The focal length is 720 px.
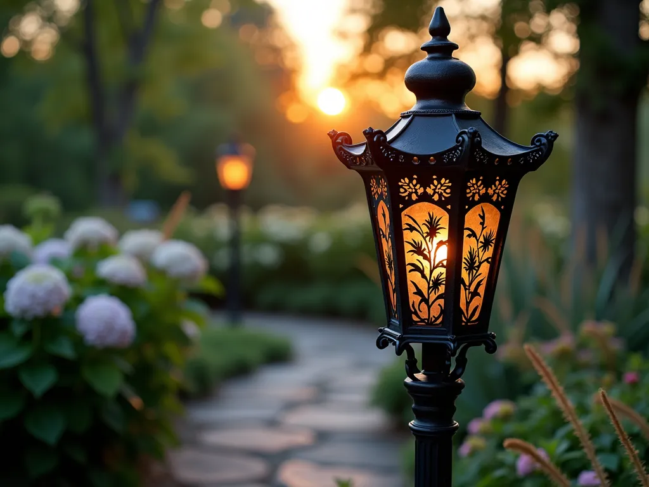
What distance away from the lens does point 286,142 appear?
35.4 metres

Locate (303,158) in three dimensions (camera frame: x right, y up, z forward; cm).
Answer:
(-105, 416, 3541)

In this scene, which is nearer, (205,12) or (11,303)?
(11,303)

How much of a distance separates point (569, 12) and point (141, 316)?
11.5 ft

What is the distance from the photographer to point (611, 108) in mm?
4766

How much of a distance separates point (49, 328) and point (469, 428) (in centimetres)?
174

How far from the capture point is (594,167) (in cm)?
488

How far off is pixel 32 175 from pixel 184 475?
84.7ft

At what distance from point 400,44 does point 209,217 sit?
610 cm

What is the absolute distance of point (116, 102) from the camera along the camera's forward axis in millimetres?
15156

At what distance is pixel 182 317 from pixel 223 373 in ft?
8.76

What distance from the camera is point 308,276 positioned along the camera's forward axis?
1154cm

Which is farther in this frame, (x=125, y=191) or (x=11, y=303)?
(x=125, y=191)

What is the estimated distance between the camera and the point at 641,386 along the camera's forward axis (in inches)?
101

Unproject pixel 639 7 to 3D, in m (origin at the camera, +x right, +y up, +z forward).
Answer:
(2.08, 1.56, 4.76)

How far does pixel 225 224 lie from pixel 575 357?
9517 mm

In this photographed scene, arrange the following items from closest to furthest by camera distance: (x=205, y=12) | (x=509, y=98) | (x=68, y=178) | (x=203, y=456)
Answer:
1. (x=203, y=456)
2. (x=509, y=98)
3. (x=205, y=12)
4. (x=68, y=178)

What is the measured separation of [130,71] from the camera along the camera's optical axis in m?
13.1

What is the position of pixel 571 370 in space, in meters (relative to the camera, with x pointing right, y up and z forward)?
(1.08, -0.55, 3.15)

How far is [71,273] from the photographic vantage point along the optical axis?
344 cm

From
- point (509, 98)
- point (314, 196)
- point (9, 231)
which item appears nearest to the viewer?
point (9, 231)

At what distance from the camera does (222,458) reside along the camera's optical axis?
4035mm

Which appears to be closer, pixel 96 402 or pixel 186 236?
pixel 96 402
